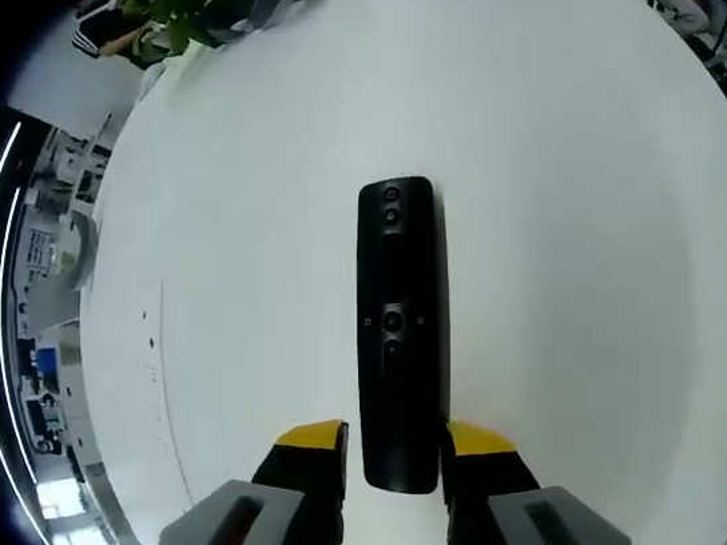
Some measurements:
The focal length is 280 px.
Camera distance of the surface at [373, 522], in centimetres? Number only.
12.3
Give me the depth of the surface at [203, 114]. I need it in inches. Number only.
10.3
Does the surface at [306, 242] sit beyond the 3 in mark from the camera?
yes
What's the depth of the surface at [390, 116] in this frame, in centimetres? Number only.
15.9
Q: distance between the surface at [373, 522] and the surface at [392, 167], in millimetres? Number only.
216
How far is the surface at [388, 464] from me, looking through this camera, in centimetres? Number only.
10.2
